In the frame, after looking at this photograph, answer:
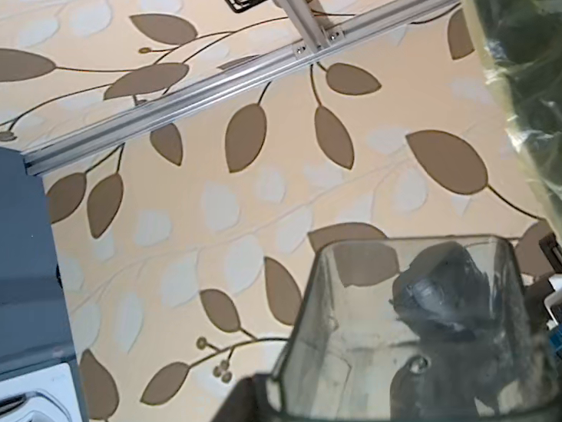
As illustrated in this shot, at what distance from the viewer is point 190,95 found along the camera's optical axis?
949mm

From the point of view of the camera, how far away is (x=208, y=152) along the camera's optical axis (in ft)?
3.158

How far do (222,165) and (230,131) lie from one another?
56 millimetres

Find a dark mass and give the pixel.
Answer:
[441, 294]

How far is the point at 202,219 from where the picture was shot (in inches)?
38.08

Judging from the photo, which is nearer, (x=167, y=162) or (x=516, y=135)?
(x=516, y=135)

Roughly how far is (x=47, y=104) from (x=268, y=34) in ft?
1.116

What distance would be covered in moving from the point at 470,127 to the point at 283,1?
13.72 inches

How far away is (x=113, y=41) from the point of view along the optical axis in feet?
2.460

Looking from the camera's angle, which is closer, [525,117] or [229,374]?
[525,117]

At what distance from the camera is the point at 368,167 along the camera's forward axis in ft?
2.814

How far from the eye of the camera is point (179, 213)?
98.4 cm

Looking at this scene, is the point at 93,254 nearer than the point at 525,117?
No

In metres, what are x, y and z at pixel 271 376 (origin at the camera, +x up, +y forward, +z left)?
(-0.027, 0.102, 0.000)

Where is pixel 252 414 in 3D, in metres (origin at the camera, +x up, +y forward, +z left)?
(-0.031, 0.098, 0.003)

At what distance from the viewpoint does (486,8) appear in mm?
164

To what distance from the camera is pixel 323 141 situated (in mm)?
885

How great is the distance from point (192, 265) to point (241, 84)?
11.86 inches
